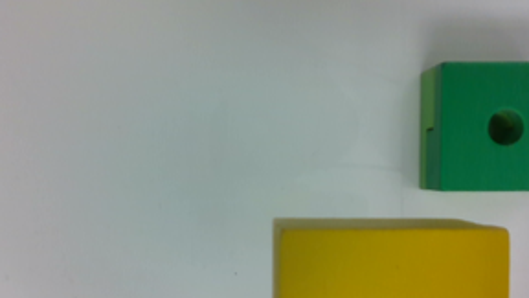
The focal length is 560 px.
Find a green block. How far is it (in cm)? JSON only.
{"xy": [478, 103], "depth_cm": 24.1}
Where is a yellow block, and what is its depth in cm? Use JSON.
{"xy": [342, 269], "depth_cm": 11.5}
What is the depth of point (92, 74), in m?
0.267
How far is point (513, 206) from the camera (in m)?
0.272
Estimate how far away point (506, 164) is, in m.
0.241
